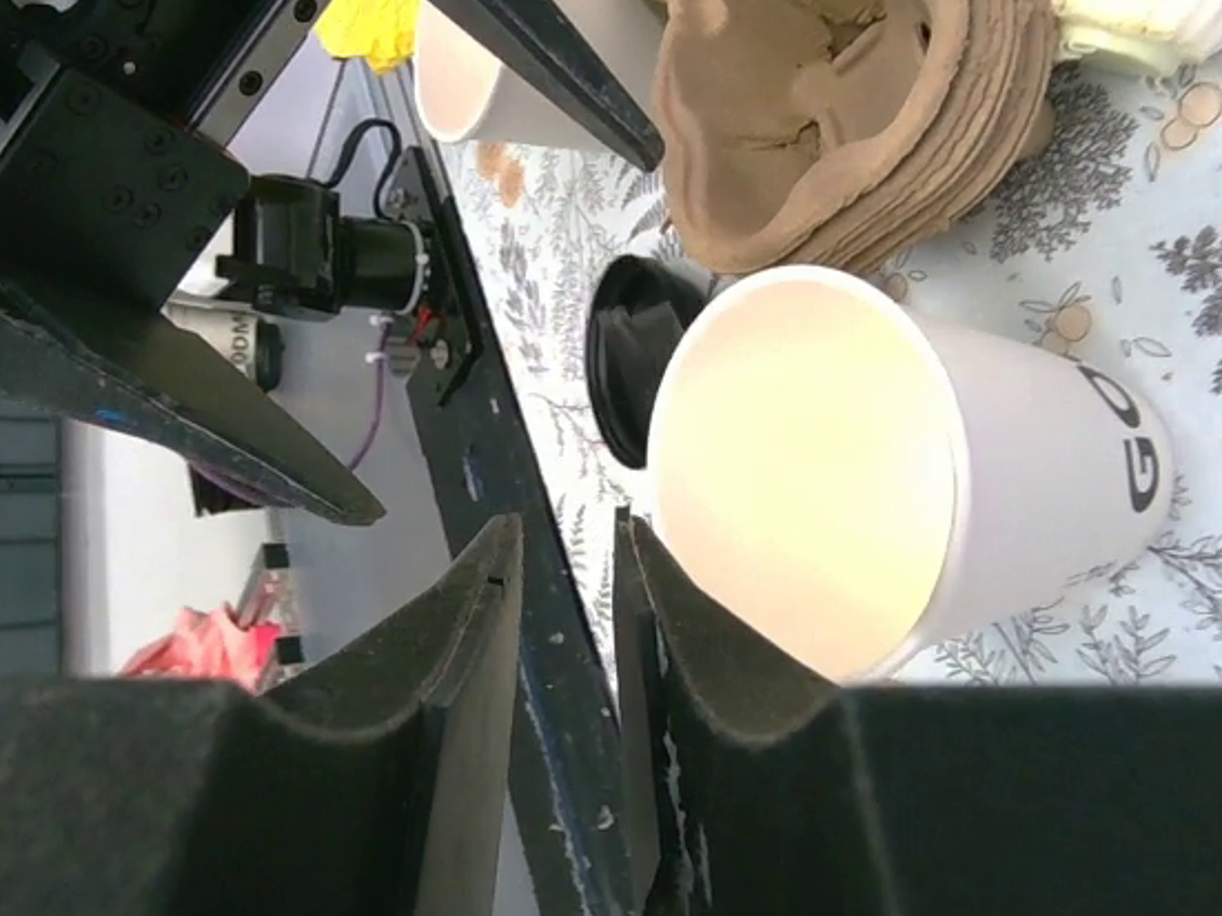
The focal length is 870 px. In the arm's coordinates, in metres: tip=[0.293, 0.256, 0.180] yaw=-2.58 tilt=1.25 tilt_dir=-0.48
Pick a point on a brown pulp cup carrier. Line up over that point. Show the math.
Brown pulp cup carrier: at (863, 34)
Where the gripper would land: (1072, 523)
Offset right in the image ≈ -0.033 m
Offset up in the image ≈ 0.143 m
Image right, in the arm's axes = (cos(yaw), sin(yaw)) = (cos(-2.58), sin(-2.58)) = (-0.846, -0.533)
Image up, in the arm's axes = (-sin(yaw), cos(yaw)) = (0.533, -0.846)
Move = offset right · image right + offset up · image up = -0.033 · (-0.846, -0.533) + 0.143 · (0.533, -0.846) = (0.104, -0.103) m
Goal = tip + move = (0.293, 0.256) + (0.104, -0.103) = (0.397, 0.153) m
Distance to move = √(0.104² + (-0.103)²) = 0.146 m
Already lined up (within 0.02 m)? 0.146 ≥ 0.02, so no
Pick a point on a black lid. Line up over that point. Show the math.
Black lid: at (646, 307)
Where the gripper would land: (1072, 523)
Offset right in the image ≈ -0.157 m
Offset up in the image ≈ 0.087 m
Image right, in the arm's axes = (cos(yaw), sin(yaw)) = (cos(-2.58), sin(-2.58)) = (-0.846, -0.533)
Image up, in the arm's axes = (-sin(yaw), cos(yaw)) = (0.533, -0.846)
Move = offset right · image right + offset up · image up = -0.157 · (-0.846, -0.533) + 0.087 · (0.533, -0.846) = (0.179, 0.010) m
Goal = tip + move = (0.293, 0.256) + (0.179, 0.010) = (0.472, 0.266) m
Distance to move = √(0.179² + 0.010²) = 0.179 m
Already lined up (within 0.02 m)? 0.179 ≥ 0.02, so no
